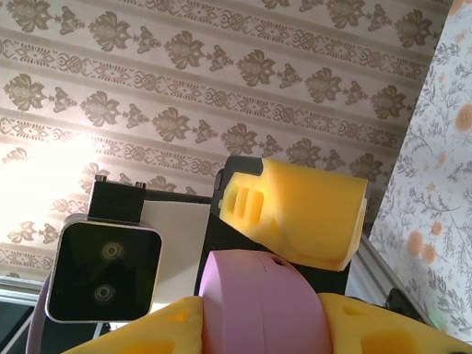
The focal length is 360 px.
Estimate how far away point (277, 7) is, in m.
0.65
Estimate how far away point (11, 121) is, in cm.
67.7
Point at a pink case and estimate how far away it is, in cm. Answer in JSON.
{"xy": [267, 342], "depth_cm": 6.8}
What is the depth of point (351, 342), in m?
0.07
